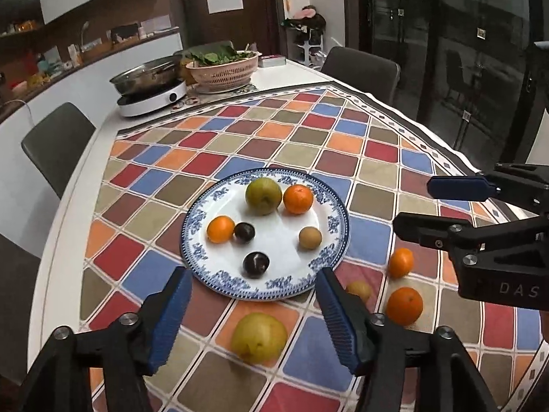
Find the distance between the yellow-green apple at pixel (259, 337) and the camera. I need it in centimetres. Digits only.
18.0
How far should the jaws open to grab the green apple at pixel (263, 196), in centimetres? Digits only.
4.7
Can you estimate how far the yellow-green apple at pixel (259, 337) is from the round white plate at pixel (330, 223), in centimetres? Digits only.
17.3
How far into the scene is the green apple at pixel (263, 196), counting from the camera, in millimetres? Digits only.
310
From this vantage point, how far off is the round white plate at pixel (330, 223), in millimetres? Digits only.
299
